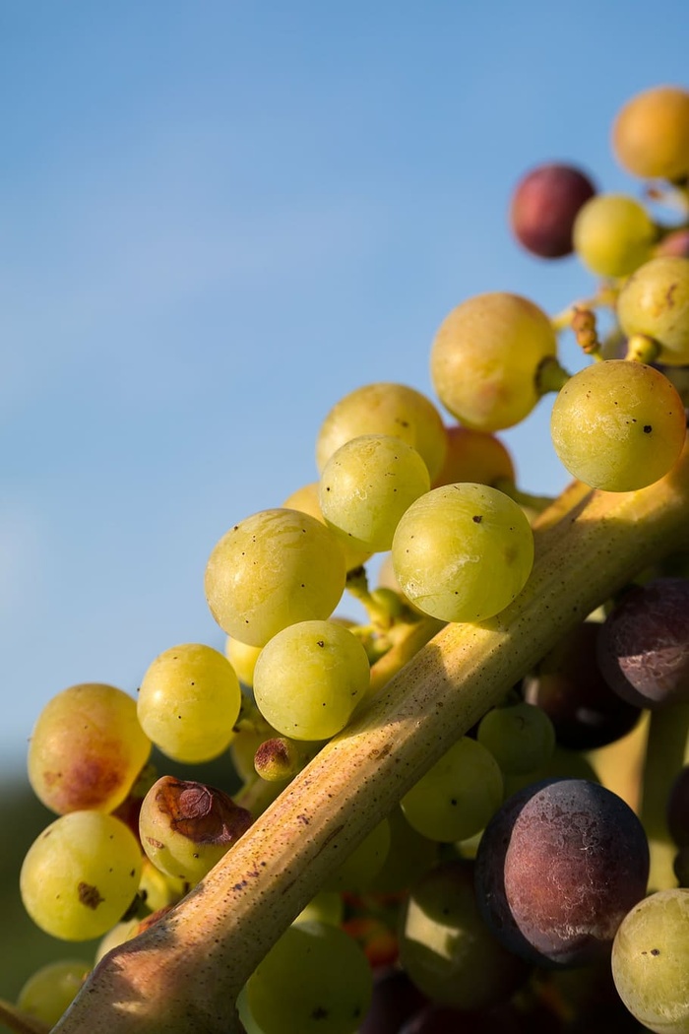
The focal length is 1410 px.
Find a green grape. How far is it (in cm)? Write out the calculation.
Position in the image: (274, 574)
Edges: (211, 611), (336, 539)
Apparent size = sqrt((336 - 211)**2 + (611 - 539)**2) = 144 px
Real size ~ 1.3 cm
Depth = focal length * real size / apparent size = 1410 * 1.3 / 144 = 12.7 cm
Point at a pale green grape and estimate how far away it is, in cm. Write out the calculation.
Position in the image: (463, 552)
Edges: (401, 587), (524, 516)
Apparent size = sqrt((524 - 401)**2 + (587 - 516)**2) = 142 px
Real size ~ 1.2 cm
Depth = focal length * real size / apparent size = 1410 * 1.2 / 142 = 11.9 cm
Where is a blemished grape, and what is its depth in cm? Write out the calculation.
Position in the image: (561, 870)
Edges: (528, 958), (594, 783)
Apparent size = sqrt((594 - 528)**2 + (958 - 783)**2) = 187 px
Real size ~ 1.6 cm
Depth = focal length * real size / apparent size = 1410 * 1.6 / 187 = 12.1 cm
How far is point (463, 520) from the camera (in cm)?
11.9
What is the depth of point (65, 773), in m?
0.136
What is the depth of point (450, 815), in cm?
13.2
